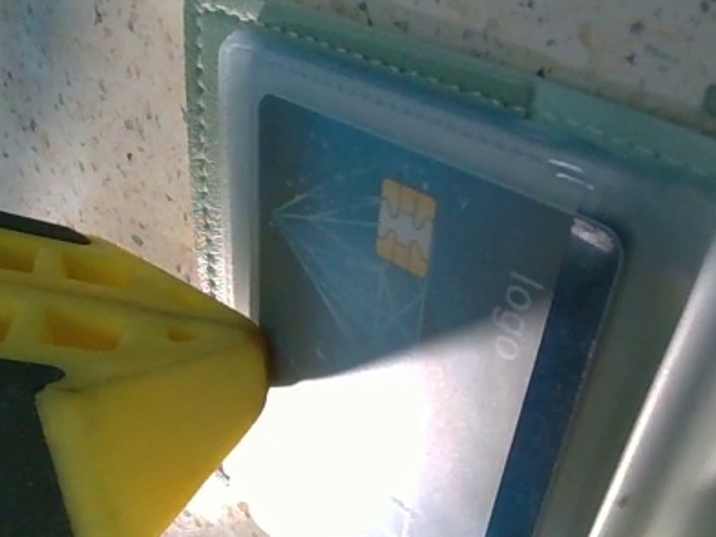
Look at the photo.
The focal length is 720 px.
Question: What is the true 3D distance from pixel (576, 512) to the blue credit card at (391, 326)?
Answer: I'd say 3.4 centimeters.

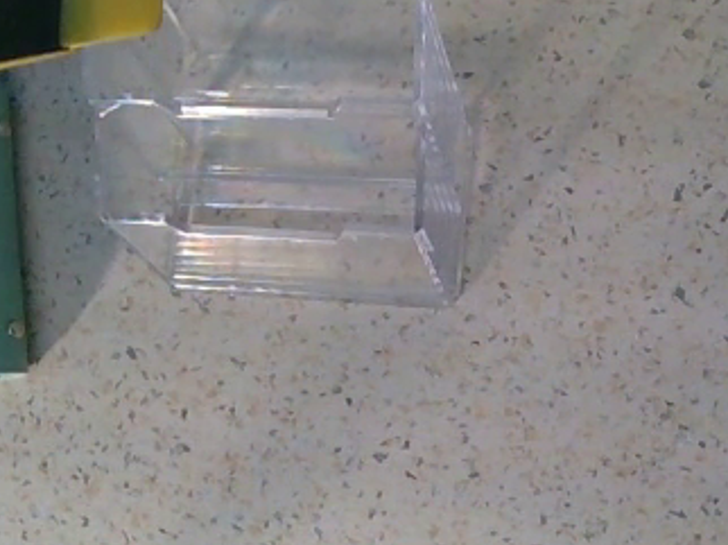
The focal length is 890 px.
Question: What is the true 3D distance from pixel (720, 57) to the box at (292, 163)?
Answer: I'd say 14.7 centimeters.

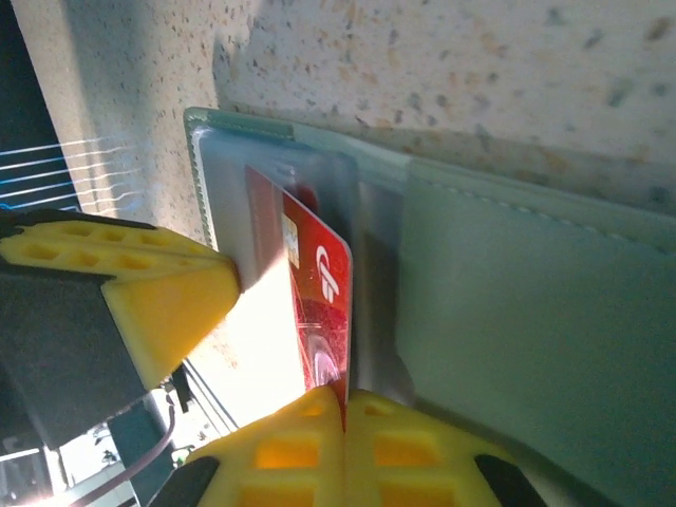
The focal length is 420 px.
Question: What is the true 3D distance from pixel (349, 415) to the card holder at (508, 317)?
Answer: I'd say 3.4 centimeters.

